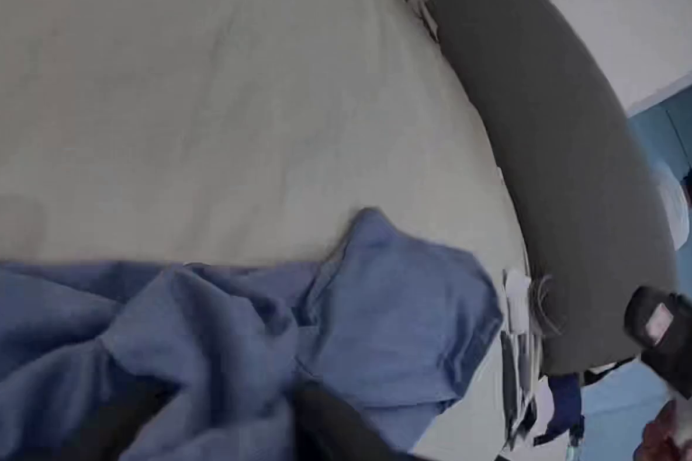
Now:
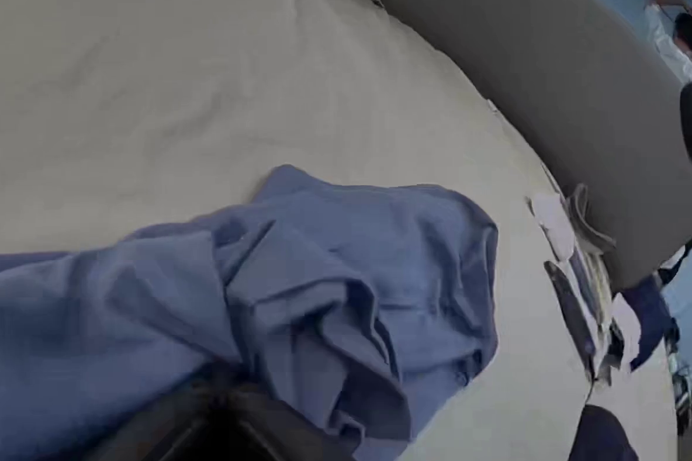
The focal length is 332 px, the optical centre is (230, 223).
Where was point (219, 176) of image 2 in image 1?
[330, 206]
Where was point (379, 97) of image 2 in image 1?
[429, 150]
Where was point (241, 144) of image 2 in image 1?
[344, 176]
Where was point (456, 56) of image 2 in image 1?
[485, 115]
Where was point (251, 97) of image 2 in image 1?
[351, 128]
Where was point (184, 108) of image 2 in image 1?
[307, 125]
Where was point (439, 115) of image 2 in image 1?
[463, 176]
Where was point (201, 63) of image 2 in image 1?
[318, 76]
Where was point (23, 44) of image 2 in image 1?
out of view
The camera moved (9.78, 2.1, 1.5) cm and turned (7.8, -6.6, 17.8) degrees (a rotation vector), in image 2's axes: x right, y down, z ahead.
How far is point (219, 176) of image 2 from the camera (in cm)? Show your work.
In image 1: (330, 206)
Lens distortion: small
Corrected for the turn = (330, 206) rotated by (-7.8, 6.6, -17.8) degrees = (369, 214)
Parallax in x = 369 - 219 = 150 px
Pixels from centre = 369 - 230 = 139 px
Depth = (focal length * move right - pixels from centre * move ahead) / parallax = (332 * 9.78 - 139 * 1.5) / 150 = (3246.96 - 208.5) / 150 = 3038.46 / 150 = 20.3 cm
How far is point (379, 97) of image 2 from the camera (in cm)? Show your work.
In image 1: (429, 150)
Lens distortion: too large to triangulate
Estimated depth: about 36.7 cm
